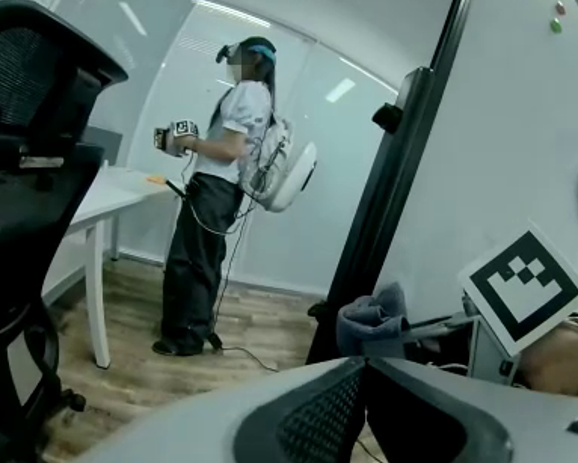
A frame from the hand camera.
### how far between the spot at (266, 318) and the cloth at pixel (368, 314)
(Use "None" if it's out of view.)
165.4cm

